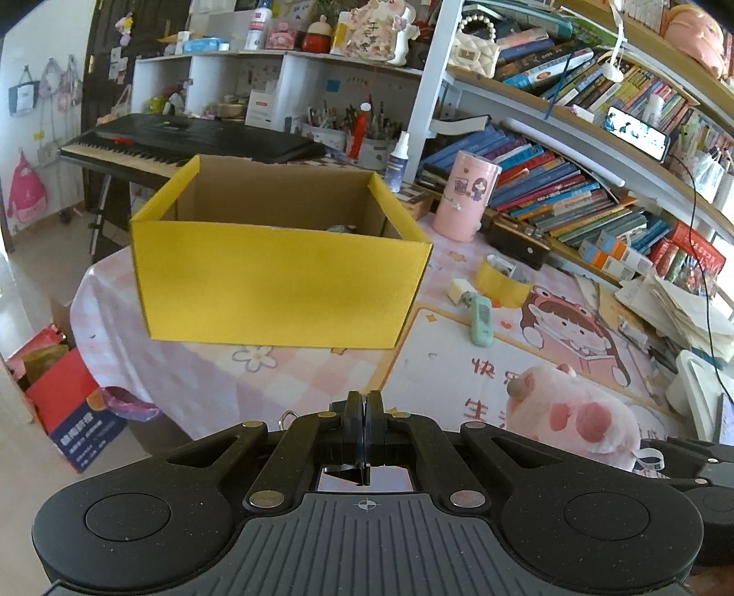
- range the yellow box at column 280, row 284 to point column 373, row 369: 11.7 cm.
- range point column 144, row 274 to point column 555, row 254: 79.5 cm.
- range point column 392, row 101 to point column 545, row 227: 57.9 cm.
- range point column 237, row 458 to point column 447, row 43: 77.1 cm.
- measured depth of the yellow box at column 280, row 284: 26.4 cm.
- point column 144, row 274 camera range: 22.9 cm.
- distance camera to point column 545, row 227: 72.6 cm.
